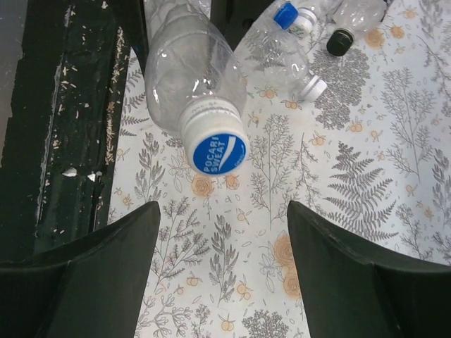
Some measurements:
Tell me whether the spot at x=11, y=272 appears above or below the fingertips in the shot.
In the shot, the spot at x=11, y=272 is below the fingertips.
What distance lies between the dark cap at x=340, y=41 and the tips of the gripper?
It measures 323 mm.
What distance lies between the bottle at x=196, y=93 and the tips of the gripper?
It measures 61 mm.
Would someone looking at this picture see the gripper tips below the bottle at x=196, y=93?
Yes.
